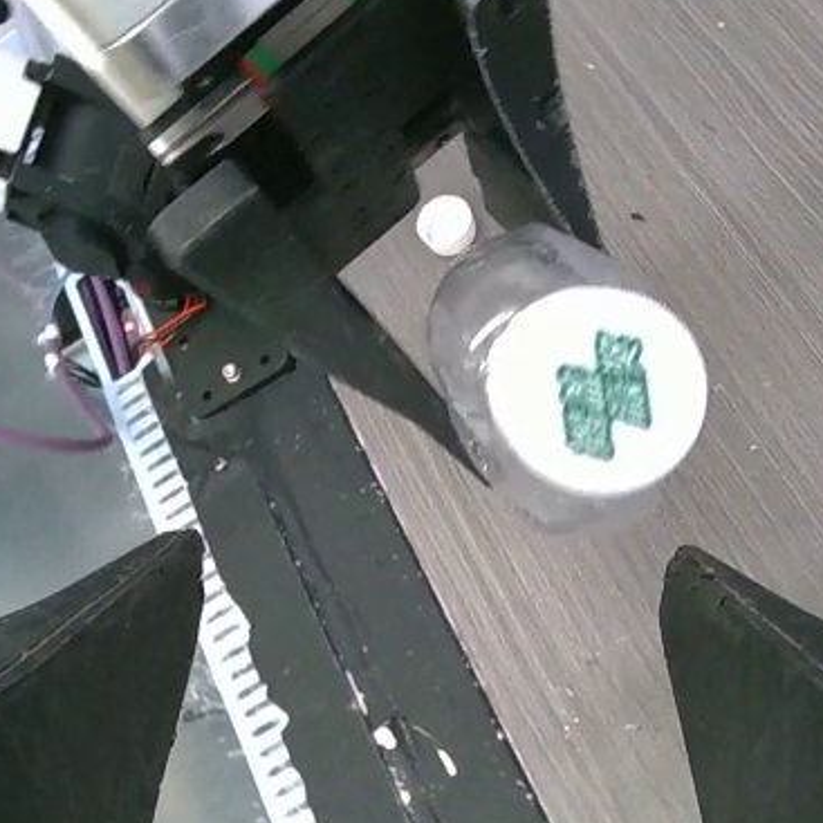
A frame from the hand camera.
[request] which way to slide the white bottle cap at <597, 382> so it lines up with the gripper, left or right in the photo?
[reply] left
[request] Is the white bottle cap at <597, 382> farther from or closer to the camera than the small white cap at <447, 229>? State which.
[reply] closer
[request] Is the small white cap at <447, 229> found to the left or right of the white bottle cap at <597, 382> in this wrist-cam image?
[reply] left
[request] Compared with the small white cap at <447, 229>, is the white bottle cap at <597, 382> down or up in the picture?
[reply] down
